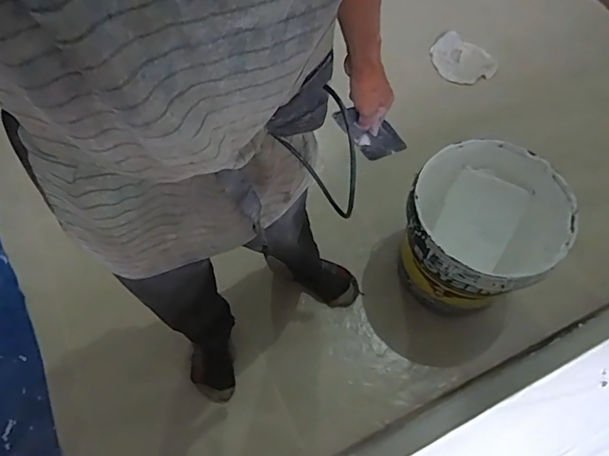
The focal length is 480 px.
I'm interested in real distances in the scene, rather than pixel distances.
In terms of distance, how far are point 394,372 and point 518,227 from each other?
428mm

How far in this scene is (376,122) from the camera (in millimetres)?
705

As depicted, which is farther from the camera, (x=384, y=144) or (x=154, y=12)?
(x=384, y=144)

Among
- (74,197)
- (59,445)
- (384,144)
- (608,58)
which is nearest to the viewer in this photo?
(74,197)

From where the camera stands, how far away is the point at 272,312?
1.19 meters

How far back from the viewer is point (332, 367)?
3.751ft

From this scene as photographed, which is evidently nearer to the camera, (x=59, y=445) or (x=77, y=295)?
(x=59, y=445)

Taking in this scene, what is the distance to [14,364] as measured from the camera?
1.13 meters

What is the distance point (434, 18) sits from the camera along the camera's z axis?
1.61 meters

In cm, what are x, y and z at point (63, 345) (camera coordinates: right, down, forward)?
(-58.8, 28.8, 115.3)

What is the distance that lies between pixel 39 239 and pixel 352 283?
0.85m

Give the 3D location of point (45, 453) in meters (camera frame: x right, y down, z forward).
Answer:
(-0.571, 0.497, 1.043)

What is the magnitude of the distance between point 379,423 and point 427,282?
1.070 ft

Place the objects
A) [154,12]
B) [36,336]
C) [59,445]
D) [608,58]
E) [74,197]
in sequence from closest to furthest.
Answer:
[154,12]
[74,197]
[59,445]
[36,336]
[608,58]

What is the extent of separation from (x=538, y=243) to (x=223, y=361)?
2.416 feet

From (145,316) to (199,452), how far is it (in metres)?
0.34

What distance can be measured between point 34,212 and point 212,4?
1289mm

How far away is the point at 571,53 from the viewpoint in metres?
1.66

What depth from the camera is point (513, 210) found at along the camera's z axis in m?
1.09

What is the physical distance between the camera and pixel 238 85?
0.31 meters

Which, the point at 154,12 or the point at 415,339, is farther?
the point at 415,339

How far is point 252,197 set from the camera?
48.2cm

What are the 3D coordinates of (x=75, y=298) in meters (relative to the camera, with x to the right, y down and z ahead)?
(-0.589, 0.182, 1.214)
